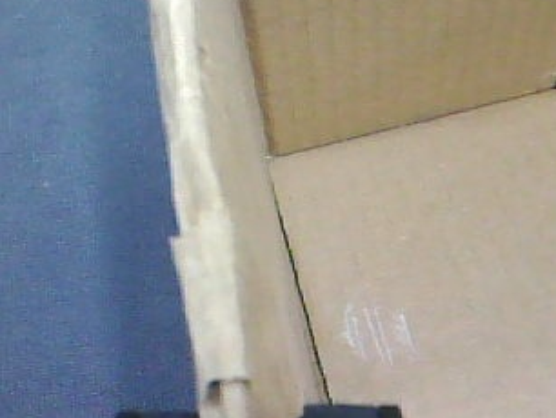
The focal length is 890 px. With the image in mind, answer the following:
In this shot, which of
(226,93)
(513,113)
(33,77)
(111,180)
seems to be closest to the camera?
(226,93)

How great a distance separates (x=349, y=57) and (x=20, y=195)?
274 millimetres

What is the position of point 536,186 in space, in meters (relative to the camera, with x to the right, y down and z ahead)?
(0.093, -0.008, 0.329)

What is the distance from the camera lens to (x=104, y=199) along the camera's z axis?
1.483 feet

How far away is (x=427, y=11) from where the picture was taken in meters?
0.300

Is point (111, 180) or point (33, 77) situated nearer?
point (111, 180)

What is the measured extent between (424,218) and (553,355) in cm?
6.4

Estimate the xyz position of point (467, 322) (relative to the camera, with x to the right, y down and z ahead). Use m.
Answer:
(0.062, 0.038, 0.299)

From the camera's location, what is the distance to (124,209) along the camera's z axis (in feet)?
1.408

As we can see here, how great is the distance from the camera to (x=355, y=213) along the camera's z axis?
0.329 metres

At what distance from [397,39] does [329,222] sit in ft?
0.232

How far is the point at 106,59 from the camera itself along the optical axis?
52.4 centimetres

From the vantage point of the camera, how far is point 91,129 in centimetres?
49.0

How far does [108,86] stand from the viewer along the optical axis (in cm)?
50.0

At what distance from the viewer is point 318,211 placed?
33.7 centimetres

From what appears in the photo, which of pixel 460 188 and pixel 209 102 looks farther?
pixel 460 188

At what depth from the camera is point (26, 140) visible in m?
0.539

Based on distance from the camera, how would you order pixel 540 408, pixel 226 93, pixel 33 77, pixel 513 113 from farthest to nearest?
1. pixel 33 77
2. pixel 513 113
3. pixel 540 408
4. pixel 226 93

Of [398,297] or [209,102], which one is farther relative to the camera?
[398,297]

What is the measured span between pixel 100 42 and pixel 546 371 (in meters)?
0.352

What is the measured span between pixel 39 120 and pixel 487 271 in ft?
1.076

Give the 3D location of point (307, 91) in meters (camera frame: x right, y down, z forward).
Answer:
(0.011, -0.043, 0.326)
